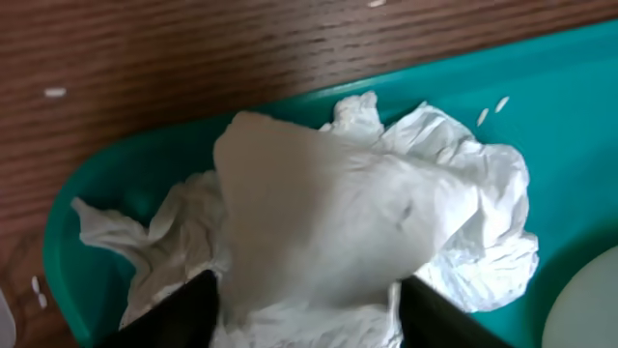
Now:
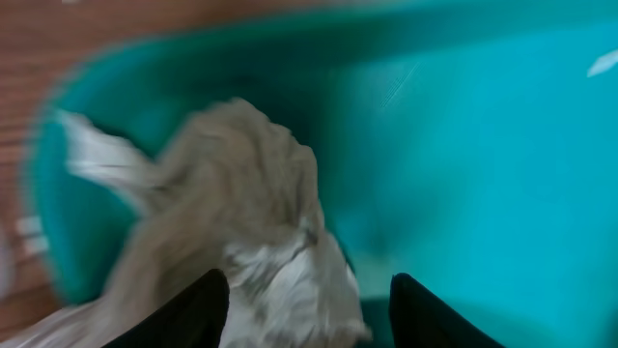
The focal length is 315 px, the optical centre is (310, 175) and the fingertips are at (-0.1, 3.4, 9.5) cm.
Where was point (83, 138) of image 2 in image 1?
[93, 215]
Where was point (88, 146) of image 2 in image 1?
[97, 221]
